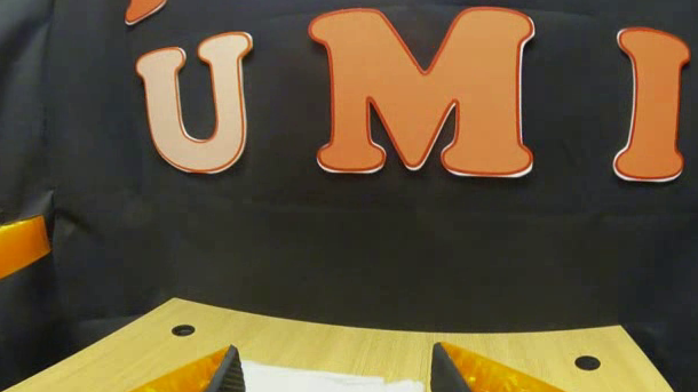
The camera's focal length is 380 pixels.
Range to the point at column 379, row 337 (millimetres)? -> Its depth is about 699 millimetres.
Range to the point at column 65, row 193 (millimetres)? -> Its depth is about 641 millimetres.
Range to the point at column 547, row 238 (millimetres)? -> Its depth is about 584 millimetres.
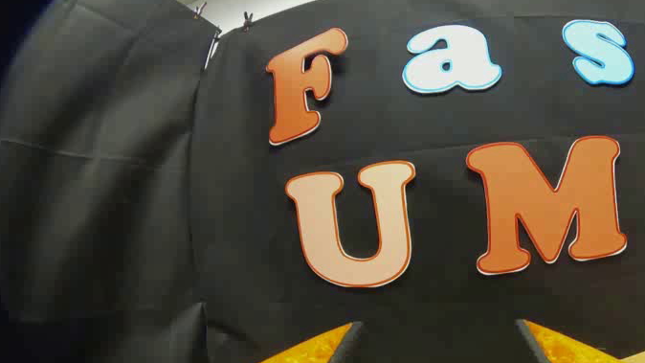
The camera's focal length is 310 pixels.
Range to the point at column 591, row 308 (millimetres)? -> Its depth is about 418 millimetres.
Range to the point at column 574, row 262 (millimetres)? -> Its depth is about 462 millimetres.
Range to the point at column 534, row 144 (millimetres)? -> Its depth is about 519 millimetres.
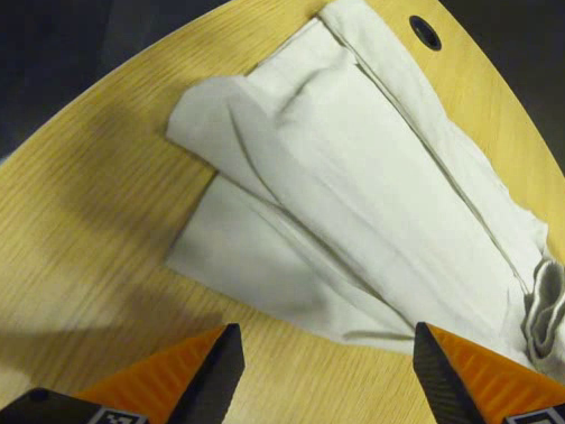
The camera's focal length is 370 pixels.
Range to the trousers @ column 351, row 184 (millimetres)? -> Its depth is about 231 millimetres.
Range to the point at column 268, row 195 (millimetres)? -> Its depth is about 196 millimetres.
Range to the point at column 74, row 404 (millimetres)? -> Its depth is about 75 millimetres.
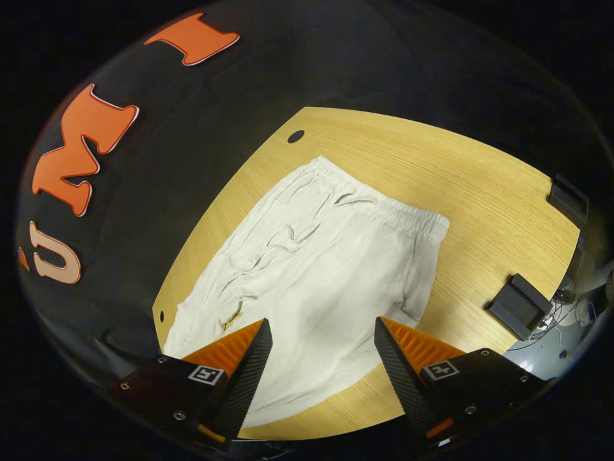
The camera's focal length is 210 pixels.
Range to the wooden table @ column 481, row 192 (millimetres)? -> Its depth is about 188 millimetres.
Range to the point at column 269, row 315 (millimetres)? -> Its depth is about 276 millimetres.
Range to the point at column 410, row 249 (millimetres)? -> Its depth is about 209 millimetres.
